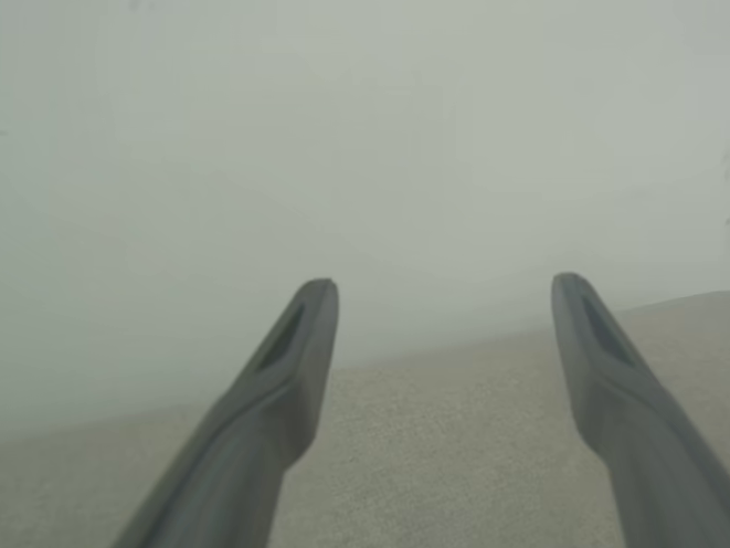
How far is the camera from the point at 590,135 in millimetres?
585

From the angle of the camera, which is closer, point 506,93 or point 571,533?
point 571,533

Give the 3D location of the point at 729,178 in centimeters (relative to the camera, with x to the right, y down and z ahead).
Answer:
(50.5, -13.4, 67.3)

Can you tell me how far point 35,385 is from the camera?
0.518 meters

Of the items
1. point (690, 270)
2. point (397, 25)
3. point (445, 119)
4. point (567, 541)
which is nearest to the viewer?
point (567, 541)

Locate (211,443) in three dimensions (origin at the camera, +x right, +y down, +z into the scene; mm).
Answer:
(-19, 21, 74)

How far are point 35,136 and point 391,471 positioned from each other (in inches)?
14.26

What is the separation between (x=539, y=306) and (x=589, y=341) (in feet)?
1.957

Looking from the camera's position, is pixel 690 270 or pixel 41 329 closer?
pixel 41 329

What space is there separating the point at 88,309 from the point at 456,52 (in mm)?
399

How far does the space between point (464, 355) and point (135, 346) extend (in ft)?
0.969

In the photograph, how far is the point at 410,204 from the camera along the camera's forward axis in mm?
553

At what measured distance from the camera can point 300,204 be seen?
0.521 meters

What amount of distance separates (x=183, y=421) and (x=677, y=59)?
0.632m

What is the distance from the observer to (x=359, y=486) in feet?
0.983

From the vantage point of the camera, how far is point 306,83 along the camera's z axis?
1.585ft

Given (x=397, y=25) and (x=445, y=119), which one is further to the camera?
(x=445, y=119)

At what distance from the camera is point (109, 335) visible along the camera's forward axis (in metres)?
0.518

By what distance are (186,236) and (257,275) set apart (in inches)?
2.77

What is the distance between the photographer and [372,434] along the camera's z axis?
13.46 inches

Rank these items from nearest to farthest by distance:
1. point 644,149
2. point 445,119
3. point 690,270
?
point 445,119 → point 644,149 → point 690,270

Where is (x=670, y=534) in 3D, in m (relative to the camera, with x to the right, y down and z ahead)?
(0.034, 0.030, 0.057)

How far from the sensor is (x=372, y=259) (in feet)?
1.843
